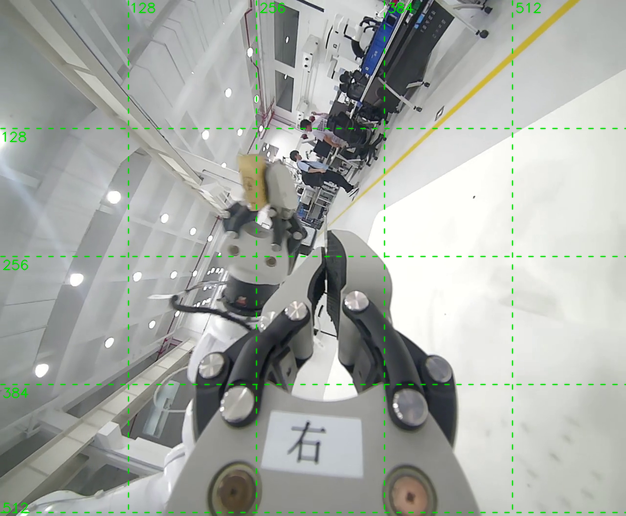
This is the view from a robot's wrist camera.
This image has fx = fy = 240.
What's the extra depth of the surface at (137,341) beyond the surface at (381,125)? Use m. 0.87 metres
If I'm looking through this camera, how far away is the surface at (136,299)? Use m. 5.52 metres
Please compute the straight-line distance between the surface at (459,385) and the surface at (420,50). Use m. 3.87 metres
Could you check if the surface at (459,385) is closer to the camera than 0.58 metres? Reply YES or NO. YES
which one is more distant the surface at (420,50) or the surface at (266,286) the surface at (420,50)
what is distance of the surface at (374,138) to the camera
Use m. 5.07 metres
